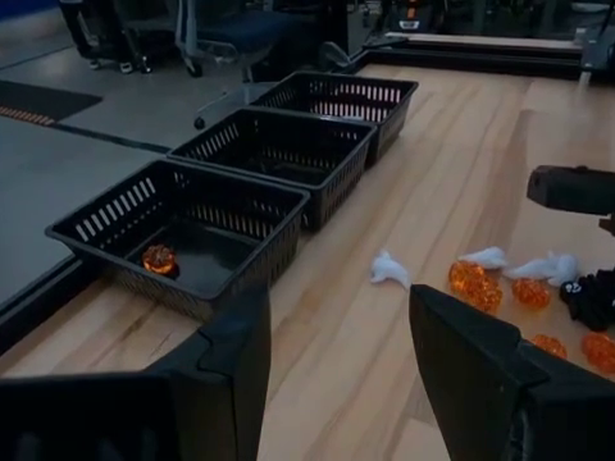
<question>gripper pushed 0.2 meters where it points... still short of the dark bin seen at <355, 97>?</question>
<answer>yes</answer>
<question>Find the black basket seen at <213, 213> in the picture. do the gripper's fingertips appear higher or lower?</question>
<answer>lower</answer>
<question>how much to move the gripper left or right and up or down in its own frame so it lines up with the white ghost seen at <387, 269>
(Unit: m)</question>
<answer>right by 0.034 meters / down by 0.066 meters</answer>
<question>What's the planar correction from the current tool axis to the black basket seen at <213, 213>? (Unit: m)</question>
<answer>left by 0.104 meters / down by 0.047 meters</answer>
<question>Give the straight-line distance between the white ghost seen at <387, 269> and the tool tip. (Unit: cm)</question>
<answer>about 18.3 centimeters</answer>
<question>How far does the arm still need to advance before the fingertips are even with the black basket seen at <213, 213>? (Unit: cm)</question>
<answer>about 23.8 centimeters</answer>
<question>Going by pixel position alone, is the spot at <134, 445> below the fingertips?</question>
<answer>yes</answer>
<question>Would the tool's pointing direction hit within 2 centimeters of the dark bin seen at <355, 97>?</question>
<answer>no</answer>
